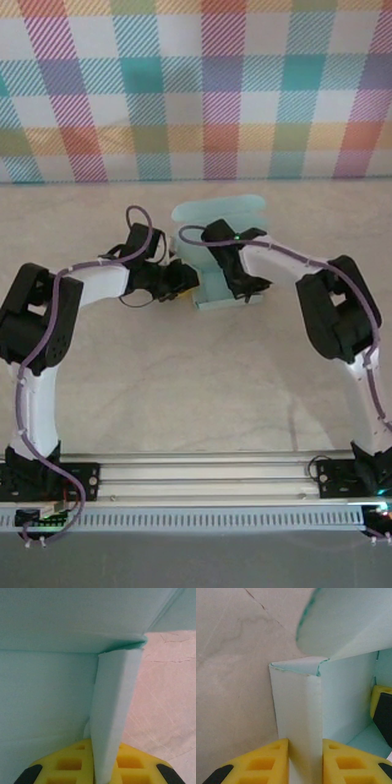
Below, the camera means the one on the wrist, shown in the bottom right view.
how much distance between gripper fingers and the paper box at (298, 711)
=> Looks like 0.027 meters.
